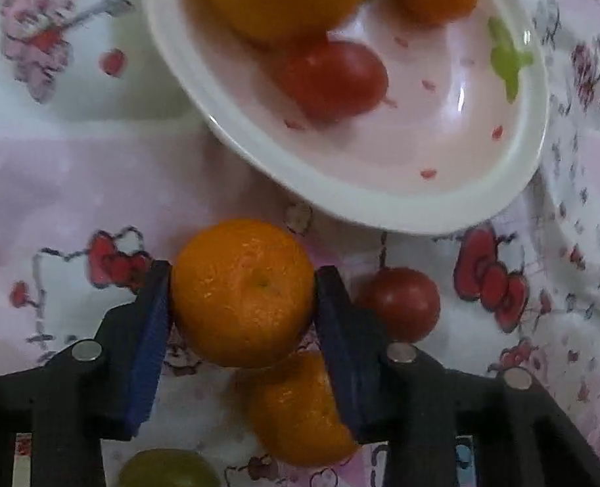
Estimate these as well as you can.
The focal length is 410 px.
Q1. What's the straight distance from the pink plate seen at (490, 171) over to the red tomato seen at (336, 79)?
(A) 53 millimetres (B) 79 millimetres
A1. (B) 79 millimetres

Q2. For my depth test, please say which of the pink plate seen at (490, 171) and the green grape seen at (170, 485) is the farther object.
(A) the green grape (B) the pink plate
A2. (B) the pink plate

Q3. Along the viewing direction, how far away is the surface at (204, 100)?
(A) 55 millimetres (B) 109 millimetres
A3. (B) 109 millimetres

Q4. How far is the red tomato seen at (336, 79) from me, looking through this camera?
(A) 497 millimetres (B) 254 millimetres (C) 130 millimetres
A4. (C) 130 millimetres

